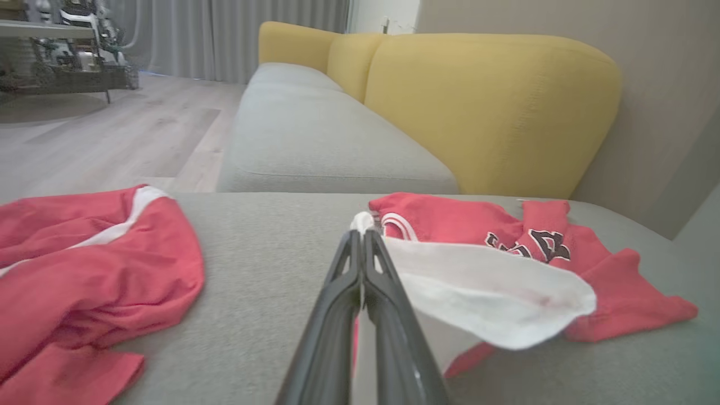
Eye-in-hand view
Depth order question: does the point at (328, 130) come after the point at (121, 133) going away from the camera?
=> no
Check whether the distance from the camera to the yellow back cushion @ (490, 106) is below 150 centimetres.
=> yes
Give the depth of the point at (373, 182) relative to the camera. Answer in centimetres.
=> 59.2 centimetres
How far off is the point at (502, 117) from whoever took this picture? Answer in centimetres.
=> 61.4 centimetres
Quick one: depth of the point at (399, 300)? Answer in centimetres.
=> 7.3 centimetres
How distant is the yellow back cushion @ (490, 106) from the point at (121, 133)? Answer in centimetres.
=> 172.8 centimetres
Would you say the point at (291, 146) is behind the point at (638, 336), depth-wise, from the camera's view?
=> yes
